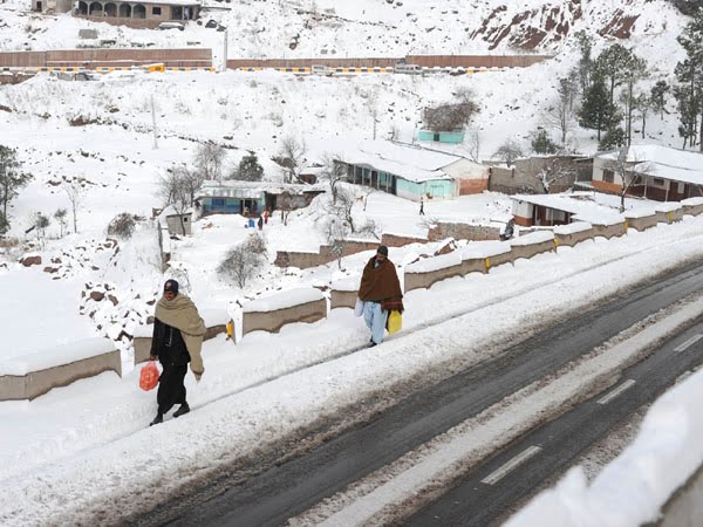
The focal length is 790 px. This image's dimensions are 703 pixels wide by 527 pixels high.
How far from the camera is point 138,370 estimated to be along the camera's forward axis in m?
10.1

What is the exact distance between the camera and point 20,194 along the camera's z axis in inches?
2138

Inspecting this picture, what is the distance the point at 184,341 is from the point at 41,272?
115 feet

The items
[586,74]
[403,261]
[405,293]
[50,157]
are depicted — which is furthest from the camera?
[586,74]

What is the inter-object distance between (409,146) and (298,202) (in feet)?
48.9

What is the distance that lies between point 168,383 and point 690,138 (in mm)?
65731

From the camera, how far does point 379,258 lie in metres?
11.2

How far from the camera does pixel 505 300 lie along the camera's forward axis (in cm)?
1400

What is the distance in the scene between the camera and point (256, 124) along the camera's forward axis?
258 feet

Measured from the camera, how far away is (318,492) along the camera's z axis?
7086mm

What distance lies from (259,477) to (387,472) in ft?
3.93

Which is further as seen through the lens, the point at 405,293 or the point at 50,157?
the point at 50,157

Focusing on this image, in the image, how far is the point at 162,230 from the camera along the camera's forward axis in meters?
43.9

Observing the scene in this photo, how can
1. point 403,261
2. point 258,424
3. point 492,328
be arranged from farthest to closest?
point 403,261 → point 492,328 → point 258,424

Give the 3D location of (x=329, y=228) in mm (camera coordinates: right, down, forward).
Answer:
(-1247, -1989, 45375)

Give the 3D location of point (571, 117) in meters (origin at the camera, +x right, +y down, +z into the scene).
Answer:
(21.18, -14.06, 76.00)

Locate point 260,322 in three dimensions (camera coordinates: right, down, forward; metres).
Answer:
(-1.34, 0.87, 11.59)

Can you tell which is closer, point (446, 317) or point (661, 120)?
point (446, 317)

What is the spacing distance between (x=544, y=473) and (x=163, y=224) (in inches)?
1584

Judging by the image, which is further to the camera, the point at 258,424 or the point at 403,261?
the point at 403,261

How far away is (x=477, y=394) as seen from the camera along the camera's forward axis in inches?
374

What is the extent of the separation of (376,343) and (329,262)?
30.4 m

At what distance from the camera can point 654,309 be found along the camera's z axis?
13.5 m
